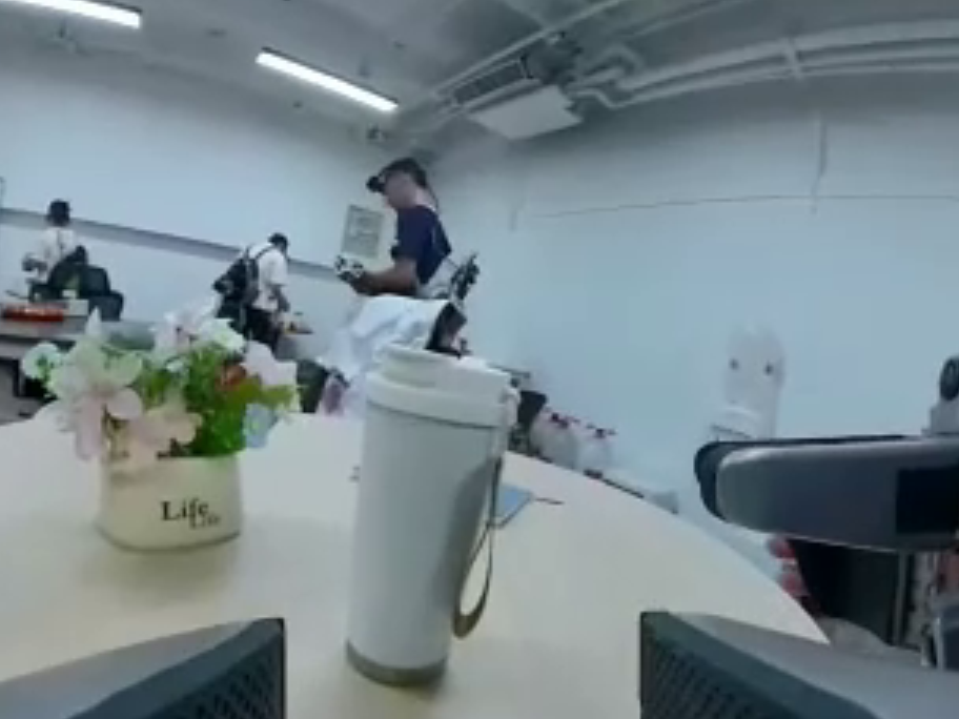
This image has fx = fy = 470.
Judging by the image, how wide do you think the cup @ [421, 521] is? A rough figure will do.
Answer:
It measures about 7 cm.
